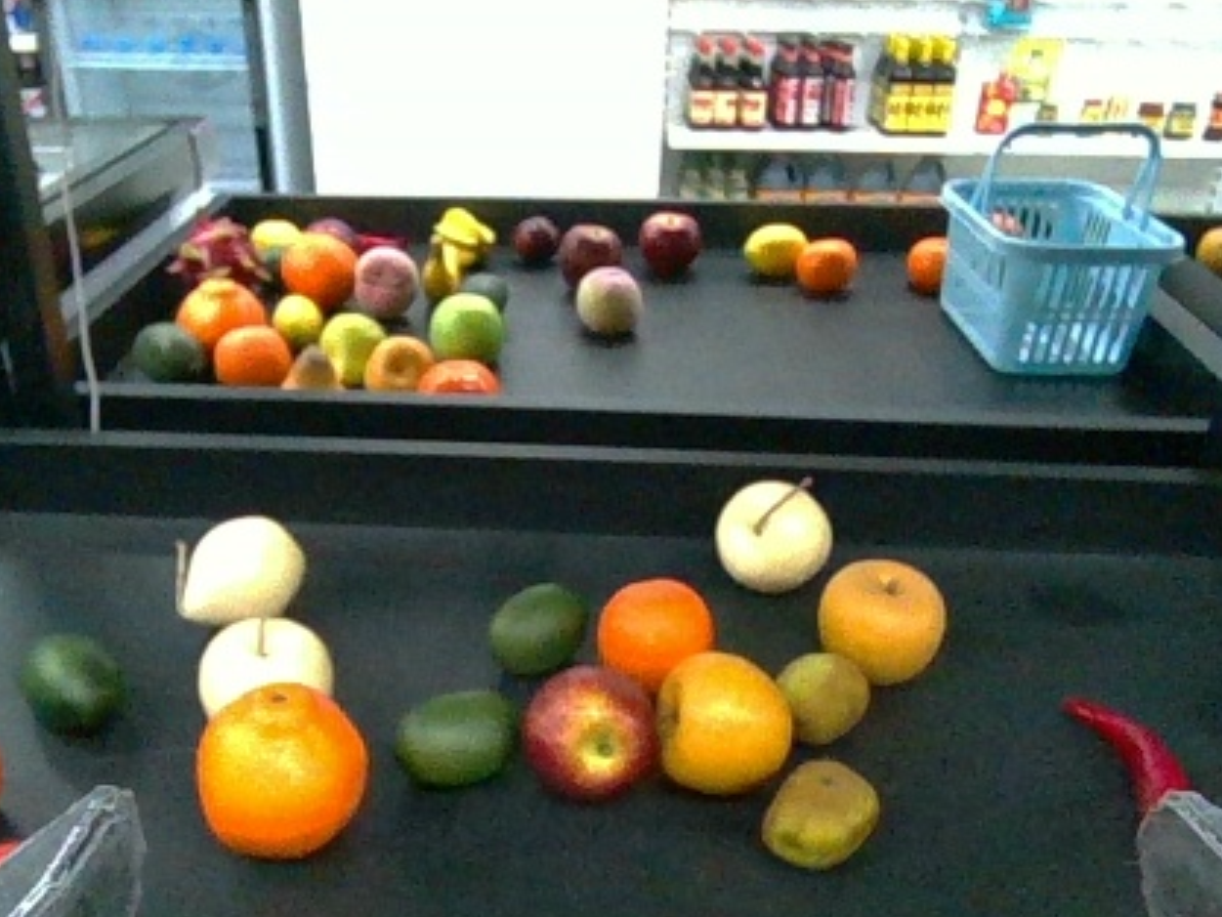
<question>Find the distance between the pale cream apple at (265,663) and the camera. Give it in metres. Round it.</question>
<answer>Roughly 0.72 metres.</answer>
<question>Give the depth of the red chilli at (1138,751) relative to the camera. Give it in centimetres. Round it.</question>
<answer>Roughly 72 centimetres.</answer>
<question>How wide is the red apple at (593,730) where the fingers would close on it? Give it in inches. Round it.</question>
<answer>Roughly 3 inches.</answer>
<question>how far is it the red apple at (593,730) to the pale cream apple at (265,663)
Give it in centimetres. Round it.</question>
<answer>Roughly 21 centimetres.</answer>
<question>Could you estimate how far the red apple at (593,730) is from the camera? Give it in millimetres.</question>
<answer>Roughly 677 millimetres.</answer>
